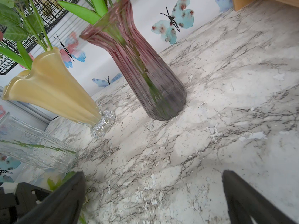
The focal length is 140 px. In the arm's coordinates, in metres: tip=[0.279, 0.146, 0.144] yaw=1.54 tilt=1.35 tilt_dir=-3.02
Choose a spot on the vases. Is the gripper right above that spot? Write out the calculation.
Vases: at (144, 78)
Where the gripper would land: (213, 221)
Gap right in the picture ≈ -0.033 m
Gap up in the picture ≈ 0.176 m
Picture right, in the arm's axes = (cos(yaw), sin(yaw)) = (cos(1.54), sin(1.54)) = (0.031, 1.000)
Picture up, in the arm's axes = (-sin(yaw), cos(yaw)) = (-1.000, 0.031)
Move = gap right * picture right + gap up * picture up = -0.033 * (0.031, 1.000) + 0.176 * (-1.000, 0.031) = (-0.177, -0.028) m
Goal = tip + move = (0.279, 0.146) + (-0.177, -0.028) = (0.102, 0.118) m
Length of the move = sqrt((-0.177)^2 + (-0.028)^2) = 0.179 m
Lined up (within 0.02 m)? 0.179 >= 0.02, so no
